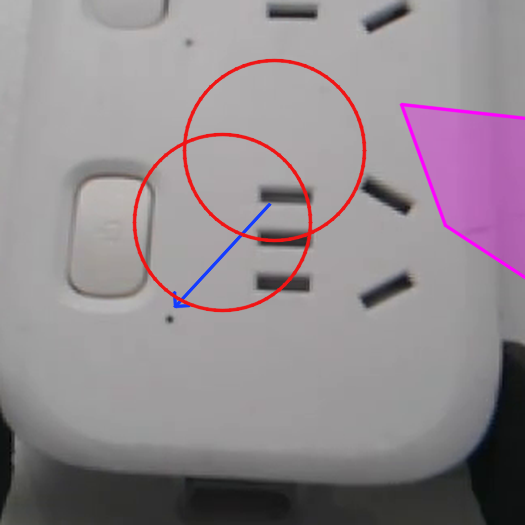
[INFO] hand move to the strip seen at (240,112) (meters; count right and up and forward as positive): (-0.001, 0.049, 0.000)
